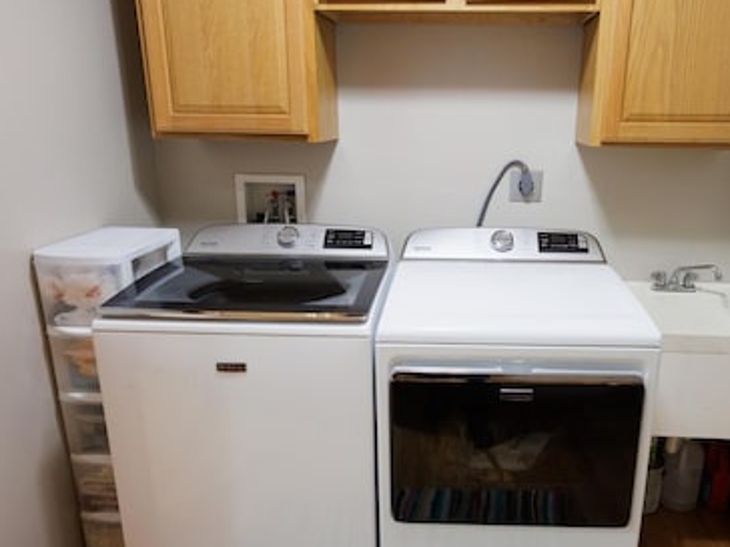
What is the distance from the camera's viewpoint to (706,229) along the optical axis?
71.4 inches

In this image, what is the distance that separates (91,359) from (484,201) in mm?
1261

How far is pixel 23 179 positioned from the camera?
1498 millimetres

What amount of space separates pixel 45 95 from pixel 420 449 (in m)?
1.29

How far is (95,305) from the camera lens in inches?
60.5

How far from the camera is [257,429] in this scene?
1.34m

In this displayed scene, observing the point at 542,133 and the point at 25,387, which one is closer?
the point at 25,387

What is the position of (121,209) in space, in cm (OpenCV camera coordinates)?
(-74, -20, 189)

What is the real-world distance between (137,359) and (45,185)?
56cm

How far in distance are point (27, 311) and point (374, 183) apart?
3.45 ft

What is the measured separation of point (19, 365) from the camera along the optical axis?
1517 mm

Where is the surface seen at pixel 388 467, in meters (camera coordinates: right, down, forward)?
(0.06, 0.46, 1.33)

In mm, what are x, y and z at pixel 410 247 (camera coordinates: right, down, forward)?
(154, -82, 1816)

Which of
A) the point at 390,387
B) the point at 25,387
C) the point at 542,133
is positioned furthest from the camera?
the point at 542,133

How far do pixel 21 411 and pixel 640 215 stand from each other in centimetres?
190

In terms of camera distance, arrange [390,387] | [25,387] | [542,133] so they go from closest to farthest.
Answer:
[390,387] < [25,387] < [542,133]

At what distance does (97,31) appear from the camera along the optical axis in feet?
5.75

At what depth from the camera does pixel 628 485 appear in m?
1.22

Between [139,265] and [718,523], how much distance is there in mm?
2067

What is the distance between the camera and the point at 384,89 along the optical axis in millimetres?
1890

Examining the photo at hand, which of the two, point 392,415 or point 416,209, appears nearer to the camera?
point 392,415

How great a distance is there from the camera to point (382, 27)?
1.84 metres

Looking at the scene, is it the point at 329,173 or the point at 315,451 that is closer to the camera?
the point at 315,451
